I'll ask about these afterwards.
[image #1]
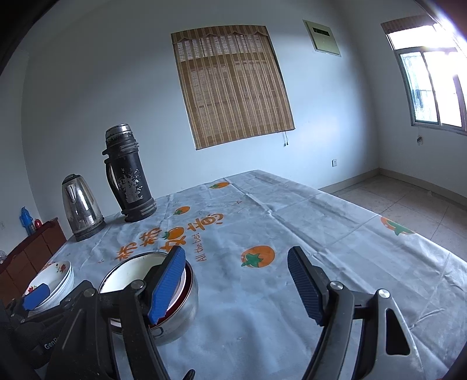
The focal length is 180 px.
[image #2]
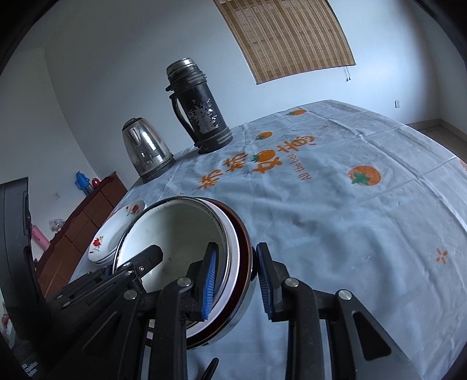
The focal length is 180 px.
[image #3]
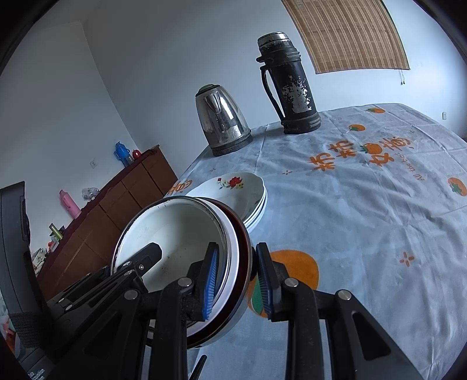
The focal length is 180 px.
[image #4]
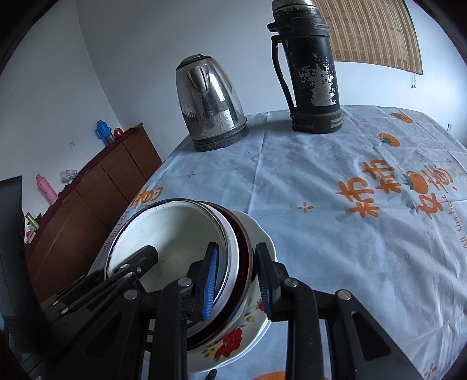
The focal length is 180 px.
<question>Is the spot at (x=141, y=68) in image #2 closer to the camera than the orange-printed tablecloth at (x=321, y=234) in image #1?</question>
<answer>no</answer>
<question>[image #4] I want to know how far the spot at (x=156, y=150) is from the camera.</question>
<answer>2.22 meters</answer>
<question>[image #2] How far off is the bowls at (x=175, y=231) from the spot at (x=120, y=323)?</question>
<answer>0.11 meters</answer>
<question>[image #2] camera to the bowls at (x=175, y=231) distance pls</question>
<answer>0.16 meters</answer>
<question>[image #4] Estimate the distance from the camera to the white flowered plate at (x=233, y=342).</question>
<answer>0.10 meters</answer>
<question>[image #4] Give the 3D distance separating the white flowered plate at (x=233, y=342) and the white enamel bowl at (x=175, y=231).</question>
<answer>0.11 meters</answer>
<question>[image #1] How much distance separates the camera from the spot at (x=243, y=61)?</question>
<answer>1.60 meters</answer>
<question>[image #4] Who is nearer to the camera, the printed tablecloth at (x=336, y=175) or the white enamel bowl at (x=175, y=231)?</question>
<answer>the white enamel bowl</answer>
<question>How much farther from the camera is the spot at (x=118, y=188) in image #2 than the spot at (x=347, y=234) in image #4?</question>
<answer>1.96 meters</answer>
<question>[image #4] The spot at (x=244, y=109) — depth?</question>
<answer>1.59 meters</answer>
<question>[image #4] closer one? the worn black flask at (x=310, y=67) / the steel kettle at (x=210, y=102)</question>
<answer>the worn black flask</answer>
